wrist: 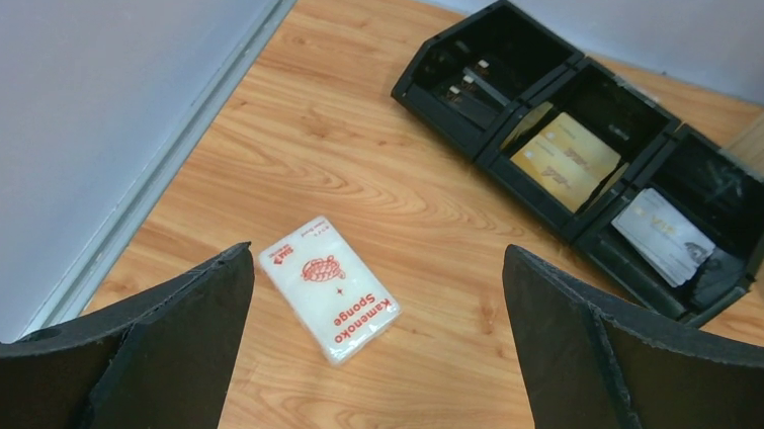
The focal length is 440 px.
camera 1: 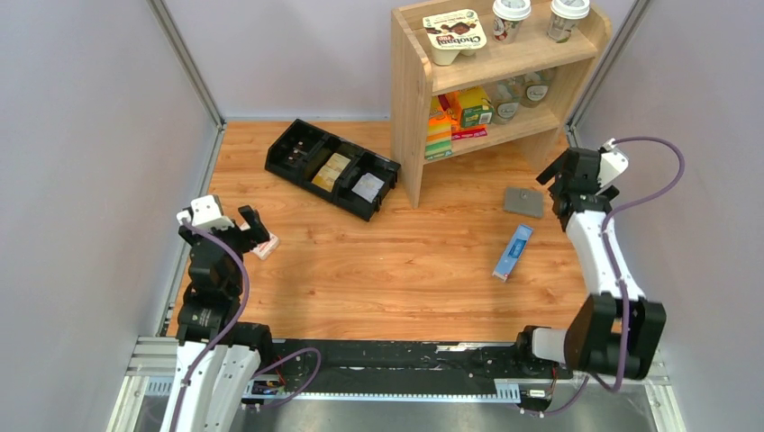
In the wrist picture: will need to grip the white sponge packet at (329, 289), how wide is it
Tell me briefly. Close to 6.8 cm.
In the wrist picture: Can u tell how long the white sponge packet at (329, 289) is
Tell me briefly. Estimated 11.1 cm.
